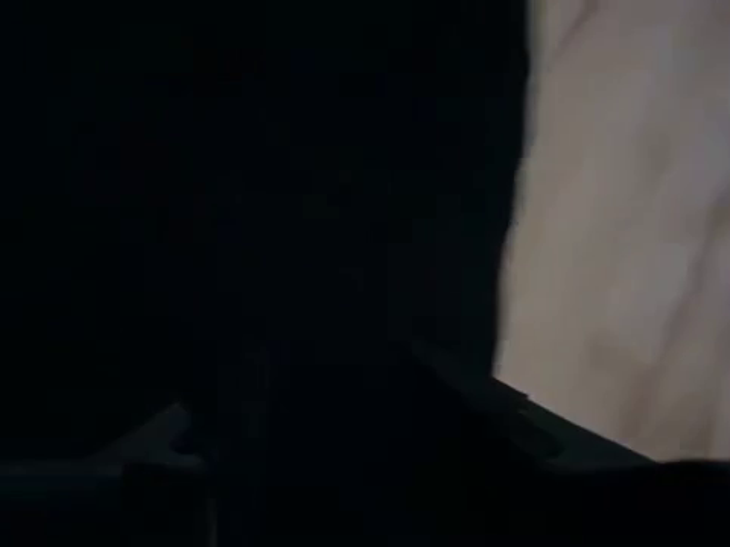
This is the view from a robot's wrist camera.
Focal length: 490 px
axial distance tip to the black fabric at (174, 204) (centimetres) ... 7.9
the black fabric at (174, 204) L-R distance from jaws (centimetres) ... left 5.4
